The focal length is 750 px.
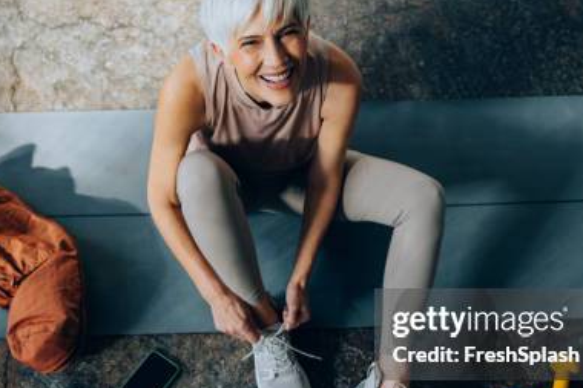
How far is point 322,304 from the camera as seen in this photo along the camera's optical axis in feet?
6.99

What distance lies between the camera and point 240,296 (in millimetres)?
1893

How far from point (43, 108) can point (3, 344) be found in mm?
788

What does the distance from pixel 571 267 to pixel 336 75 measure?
974 millimetres

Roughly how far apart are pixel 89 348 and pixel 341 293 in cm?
73

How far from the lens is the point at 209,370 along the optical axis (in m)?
2.09

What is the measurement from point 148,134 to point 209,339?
0.70 metres

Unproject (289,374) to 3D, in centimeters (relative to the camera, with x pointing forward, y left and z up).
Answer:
(198, 1, -48)

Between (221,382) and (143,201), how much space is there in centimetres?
60

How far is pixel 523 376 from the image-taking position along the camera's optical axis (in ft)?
6.84

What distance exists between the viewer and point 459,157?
2339mm

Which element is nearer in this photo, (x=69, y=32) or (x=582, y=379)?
(x=582, y=379)

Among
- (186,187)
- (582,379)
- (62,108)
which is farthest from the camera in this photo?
(62,108)

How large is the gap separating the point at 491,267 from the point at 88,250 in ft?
3.88

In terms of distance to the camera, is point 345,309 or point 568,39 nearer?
point 345,309

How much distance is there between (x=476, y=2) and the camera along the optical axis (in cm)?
265

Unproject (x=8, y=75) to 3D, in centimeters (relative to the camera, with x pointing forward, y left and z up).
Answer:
(252, 94, 39)

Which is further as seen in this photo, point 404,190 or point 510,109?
point 510,109

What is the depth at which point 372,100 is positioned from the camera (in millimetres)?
2465

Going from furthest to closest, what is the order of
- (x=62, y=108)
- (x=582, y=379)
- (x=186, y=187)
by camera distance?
(x=62, y=108), (x=582, y=379), (x=186, y=187)

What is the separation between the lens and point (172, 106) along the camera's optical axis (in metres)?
1.69

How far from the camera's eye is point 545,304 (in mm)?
2147

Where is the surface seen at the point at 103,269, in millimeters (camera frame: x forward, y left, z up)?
(2190, 549, -220)
